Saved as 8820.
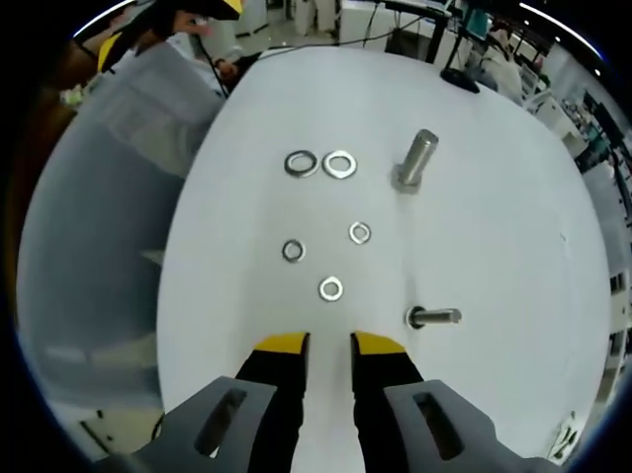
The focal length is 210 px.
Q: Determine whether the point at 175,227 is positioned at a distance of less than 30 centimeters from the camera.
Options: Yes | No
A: Yes
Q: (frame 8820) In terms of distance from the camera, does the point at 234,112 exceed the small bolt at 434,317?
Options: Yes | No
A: Yes
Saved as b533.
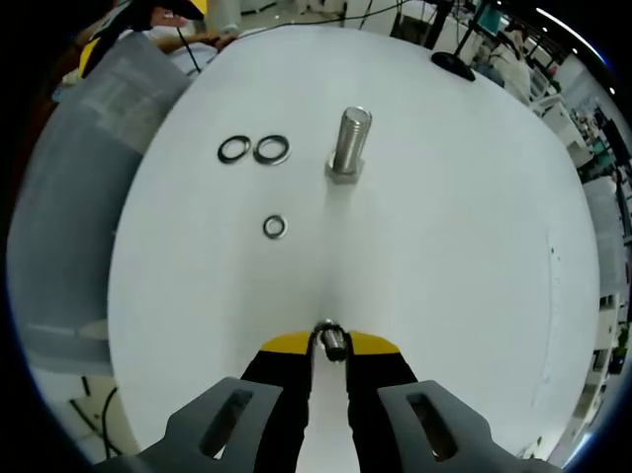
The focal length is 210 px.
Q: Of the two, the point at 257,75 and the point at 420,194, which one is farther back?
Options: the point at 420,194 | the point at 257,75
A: the point at 257,75
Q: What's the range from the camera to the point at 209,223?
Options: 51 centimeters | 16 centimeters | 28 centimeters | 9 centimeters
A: 16 centimeters
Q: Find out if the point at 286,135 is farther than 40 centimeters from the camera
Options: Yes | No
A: No
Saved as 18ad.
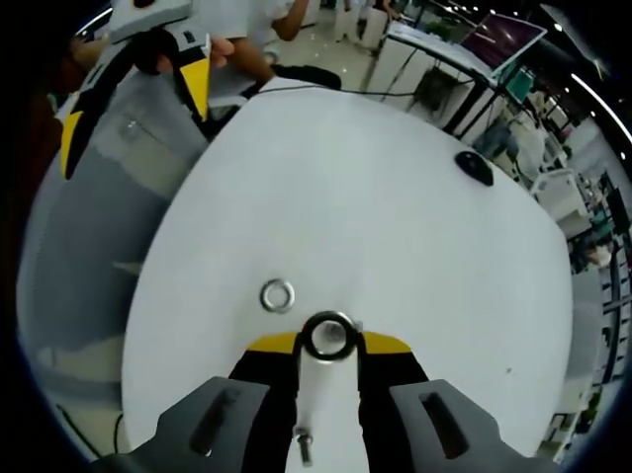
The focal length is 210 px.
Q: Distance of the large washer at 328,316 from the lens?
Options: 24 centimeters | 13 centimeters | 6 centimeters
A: 13 centimeters
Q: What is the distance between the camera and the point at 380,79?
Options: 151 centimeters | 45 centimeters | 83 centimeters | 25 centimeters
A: 151 centimeters
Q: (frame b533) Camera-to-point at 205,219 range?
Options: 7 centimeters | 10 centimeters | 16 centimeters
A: 16 centimeters
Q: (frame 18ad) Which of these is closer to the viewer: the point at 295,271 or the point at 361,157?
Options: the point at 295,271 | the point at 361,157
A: the point at 295,271
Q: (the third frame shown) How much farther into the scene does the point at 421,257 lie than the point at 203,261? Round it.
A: 3 centimeters
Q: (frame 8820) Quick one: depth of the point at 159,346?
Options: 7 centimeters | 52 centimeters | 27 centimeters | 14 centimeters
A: 14 centimeters
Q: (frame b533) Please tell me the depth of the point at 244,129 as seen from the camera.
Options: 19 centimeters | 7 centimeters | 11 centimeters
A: 19 centimeters
